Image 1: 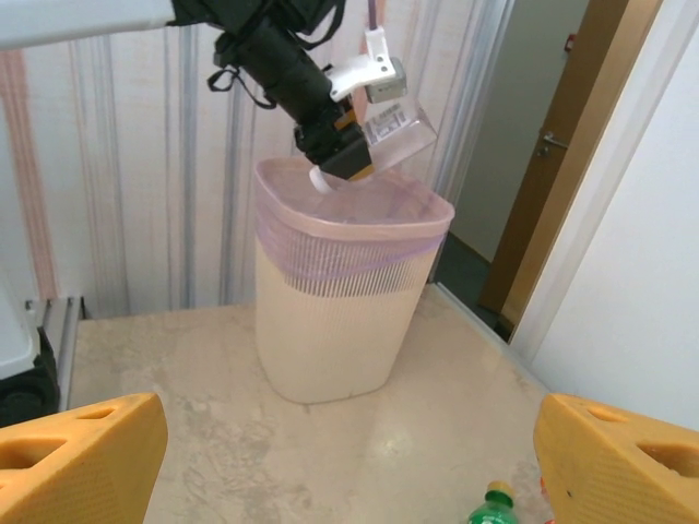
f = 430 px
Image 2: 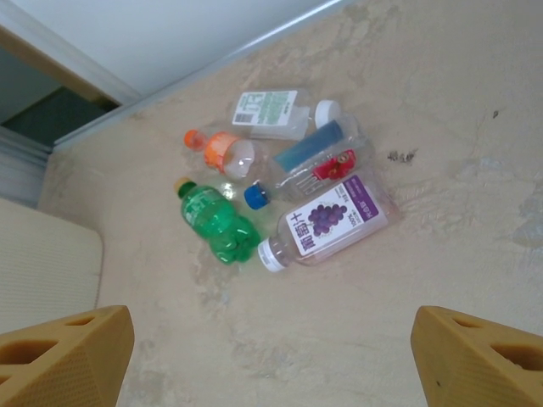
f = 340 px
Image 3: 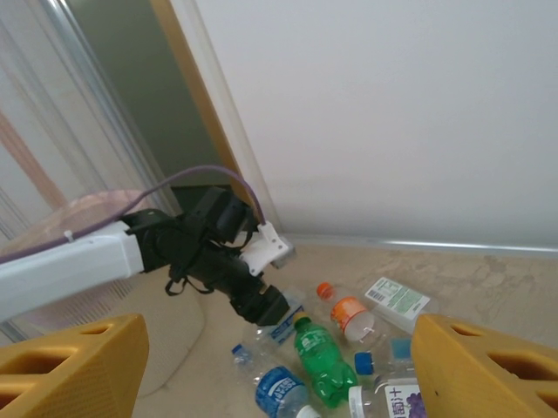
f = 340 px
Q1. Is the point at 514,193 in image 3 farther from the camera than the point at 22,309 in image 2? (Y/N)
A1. Y.

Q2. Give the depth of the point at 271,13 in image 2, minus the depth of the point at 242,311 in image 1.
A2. -7.4 inches.

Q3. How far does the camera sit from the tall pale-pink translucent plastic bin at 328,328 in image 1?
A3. About 21.8 inches.

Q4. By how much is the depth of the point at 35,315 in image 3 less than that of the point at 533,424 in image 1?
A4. 7.8 inches.

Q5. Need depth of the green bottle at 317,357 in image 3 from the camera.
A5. About 19.7 inches.

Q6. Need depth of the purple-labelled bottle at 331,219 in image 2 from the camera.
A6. About 14.0 inches.

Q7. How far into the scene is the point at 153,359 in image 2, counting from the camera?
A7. About 18.4 inches.

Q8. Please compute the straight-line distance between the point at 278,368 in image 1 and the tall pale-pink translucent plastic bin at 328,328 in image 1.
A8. About 4.6 inches.

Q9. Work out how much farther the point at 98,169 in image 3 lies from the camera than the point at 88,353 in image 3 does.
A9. About 31.1 inches.

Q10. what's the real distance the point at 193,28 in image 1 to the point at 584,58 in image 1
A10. About 72.2 inches.

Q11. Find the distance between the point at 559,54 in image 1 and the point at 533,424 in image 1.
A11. About 93.6 inches.

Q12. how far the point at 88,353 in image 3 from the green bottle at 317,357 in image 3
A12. About 19.0 inches.

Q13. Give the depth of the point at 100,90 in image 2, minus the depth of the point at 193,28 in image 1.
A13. 5.9 inches.

